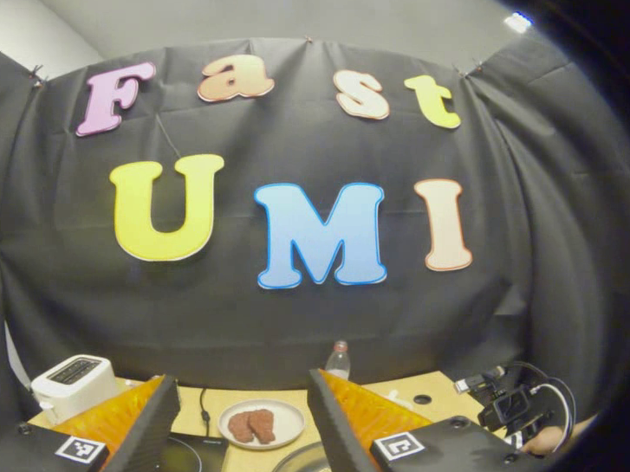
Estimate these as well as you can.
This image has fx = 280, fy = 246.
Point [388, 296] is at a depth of 786mm.
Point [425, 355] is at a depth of 814mm.
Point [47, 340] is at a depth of 558mm.
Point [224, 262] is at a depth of 716mm.
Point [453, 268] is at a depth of 833mm.
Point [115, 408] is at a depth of 75mm.
